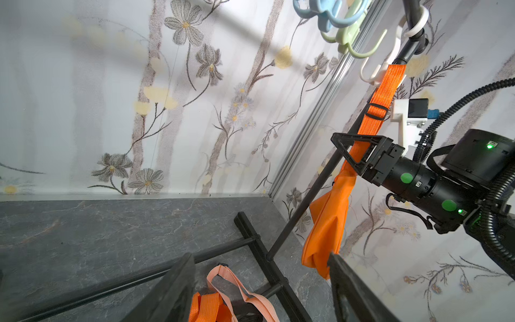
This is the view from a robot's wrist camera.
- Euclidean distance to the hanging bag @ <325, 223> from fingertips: 27.0 centimeters
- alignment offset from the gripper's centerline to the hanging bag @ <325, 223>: 11.7 centimeters right, 15.9 centimeters down
